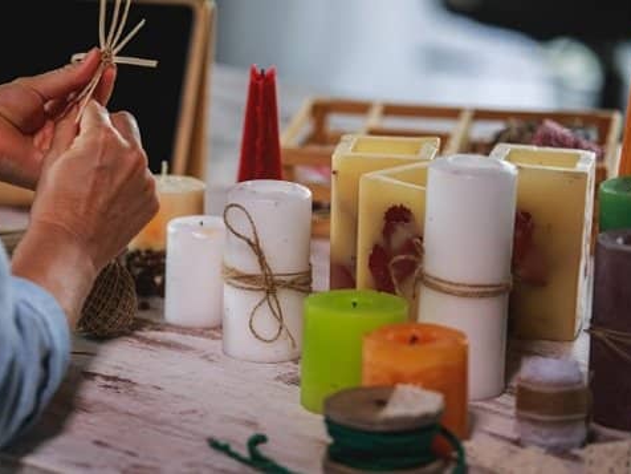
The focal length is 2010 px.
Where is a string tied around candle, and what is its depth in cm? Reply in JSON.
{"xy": [264, 279], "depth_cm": 158.0}
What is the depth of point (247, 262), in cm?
158.3
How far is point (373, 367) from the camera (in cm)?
141.2
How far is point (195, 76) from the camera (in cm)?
226.7
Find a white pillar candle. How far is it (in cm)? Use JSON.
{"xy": [471, 259], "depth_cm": 149.0}
